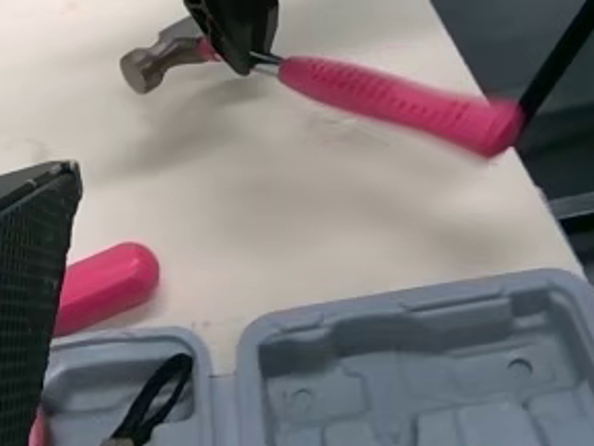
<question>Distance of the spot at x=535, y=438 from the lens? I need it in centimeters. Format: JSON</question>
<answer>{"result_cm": 23.9}</answer>
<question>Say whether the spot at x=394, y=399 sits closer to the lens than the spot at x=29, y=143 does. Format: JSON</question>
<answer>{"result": true}</answer>
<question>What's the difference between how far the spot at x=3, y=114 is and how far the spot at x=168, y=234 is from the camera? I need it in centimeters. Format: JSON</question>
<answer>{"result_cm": 6.0}</answer>
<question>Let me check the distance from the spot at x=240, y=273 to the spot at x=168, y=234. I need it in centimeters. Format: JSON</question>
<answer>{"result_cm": 3.7}</answer>
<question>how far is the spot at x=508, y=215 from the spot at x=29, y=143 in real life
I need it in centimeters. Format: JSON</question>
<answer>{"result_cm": 21.2}</answer>
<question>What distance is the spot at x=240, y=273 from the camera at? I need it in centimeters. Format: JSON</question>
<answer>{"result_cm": 30.7}</answer>
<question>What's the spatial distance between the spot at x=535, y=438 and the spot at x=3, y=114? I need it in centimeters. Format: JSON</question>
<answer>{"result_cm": 27.6}</answer>
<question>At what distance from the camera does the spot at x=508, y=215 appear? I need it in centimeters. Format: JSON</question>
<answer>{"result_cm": 30.8}</answer>
